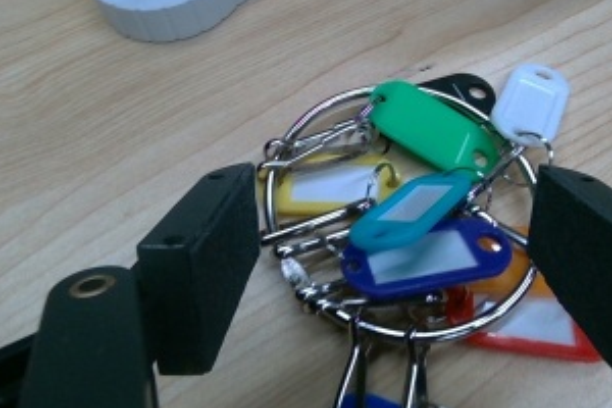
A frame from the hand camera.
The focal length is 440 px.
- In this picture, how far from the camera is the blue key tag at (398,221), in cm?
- About 11.8 centimeters.
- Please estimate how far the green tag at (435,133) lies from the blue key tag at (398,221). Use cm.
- About 4.1 centimeters.
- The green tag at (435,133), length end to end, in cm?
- About 4.7 centimeters.
